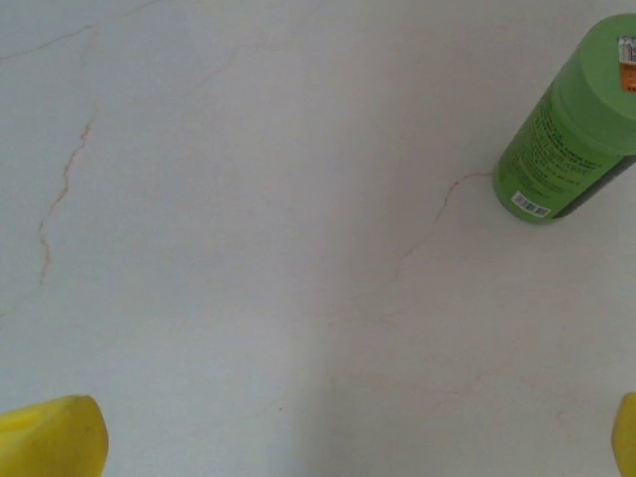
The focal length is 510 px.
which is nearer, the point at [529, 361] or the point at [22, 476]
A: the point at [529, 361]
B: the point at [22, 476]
B
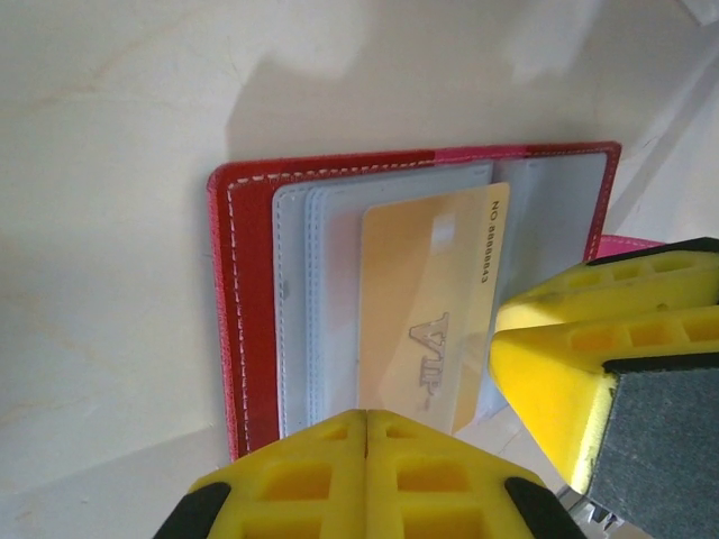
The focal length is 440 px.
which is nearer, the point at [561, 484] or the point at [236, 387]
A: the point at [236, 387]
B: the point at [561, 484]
A
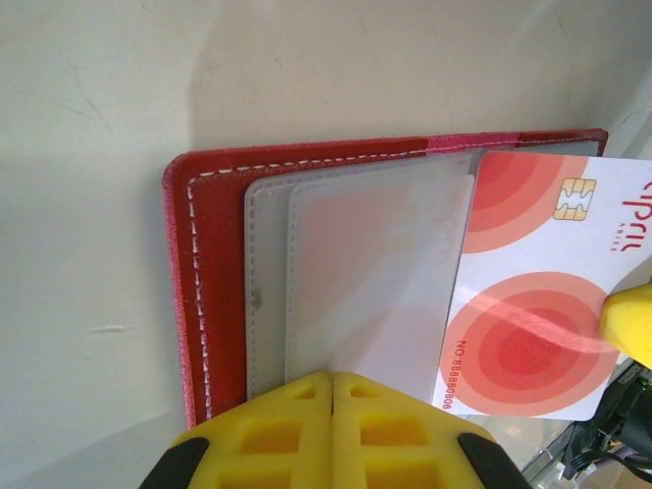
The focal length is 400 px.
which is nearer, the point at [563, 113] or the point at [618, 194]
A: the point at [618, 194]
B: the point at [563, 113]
A
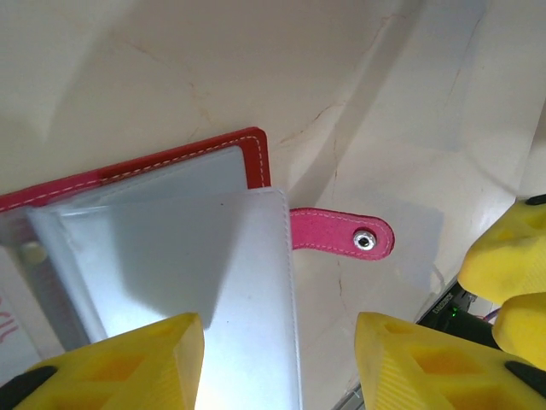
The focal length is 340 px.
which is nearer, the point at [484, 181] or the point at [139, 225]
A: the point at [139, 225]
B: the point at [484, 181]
A
